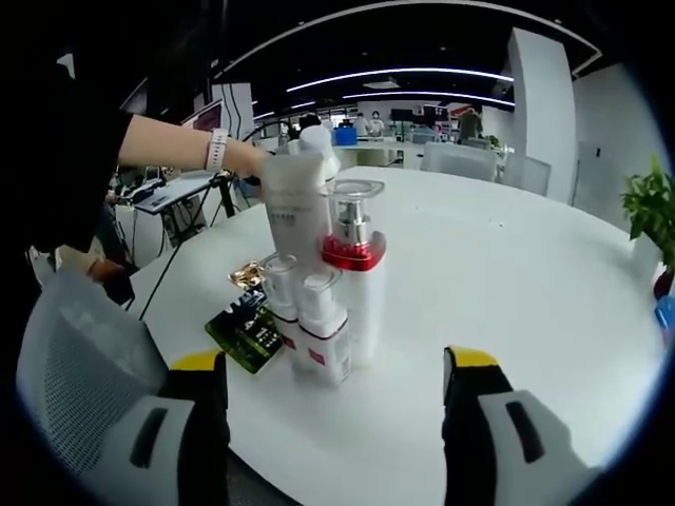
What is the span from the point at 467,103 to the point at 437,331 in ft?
18.634

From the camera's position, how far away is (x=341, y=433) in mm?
137

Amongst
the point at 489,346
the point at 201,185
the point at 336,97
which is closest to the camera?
the point at 489,346

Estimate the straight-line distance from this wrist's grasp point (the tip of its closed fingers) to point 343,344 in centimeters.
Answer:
2.8

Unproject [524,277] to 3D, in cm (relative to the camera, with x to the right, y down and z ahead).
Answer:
(30.9, 4.0, 26.5)

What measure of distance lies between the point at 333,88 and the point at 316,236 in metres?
5.939

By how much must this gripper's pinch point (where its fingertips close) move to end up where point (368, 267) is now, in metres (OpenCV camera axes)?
(0.008, -0.047, 0.005)

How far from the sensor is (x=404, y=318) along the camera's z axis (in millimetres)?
243

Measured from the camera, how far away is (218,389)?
0.071m

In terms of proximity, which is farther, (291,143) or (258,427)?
(291,143)

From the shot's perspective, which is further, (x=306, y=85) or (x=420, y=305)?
(x=306, y=85)

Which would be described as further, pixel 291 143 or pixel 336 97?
pixel 336 97

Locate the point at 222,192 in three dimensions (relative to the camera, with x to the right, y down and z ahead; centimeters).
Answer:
(-42.1, -22.5, 72.5)

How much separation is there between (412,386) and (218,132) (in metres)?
0.359

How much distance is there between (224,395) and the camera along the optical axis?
0.245ft

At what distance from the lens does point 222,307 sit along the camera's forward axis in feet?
0.918

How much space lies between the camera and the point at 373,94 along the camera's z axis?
4481 millimetres

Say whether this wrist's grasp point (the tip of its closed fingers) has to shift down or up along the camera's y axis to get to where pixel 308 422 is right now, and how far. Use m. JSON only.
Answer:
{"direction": "down", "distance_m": 0.088}

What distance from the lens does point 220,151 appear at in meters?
0.230

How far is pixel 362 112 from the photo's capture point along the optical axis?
15.486 feet

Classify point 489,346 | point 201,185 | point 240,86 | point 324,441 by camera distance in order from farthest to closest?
point 240,86 > point 201,185 > point 489,346 > point 324,441

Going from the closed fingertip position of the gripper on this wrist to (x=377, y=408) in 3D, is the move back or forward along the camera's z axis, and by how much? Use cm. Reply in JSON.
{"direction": "forward", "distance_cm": 2.7}

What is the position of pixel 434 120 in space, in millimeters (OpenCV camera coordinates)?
(1919, -2601, 3492)

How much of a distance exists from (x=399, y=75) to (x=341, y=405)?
5512mm

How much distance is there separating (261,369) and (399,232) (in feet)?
1.141

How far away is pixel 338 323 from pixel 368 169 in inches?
40.65

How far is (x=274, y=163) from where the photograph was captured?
14.5 cm
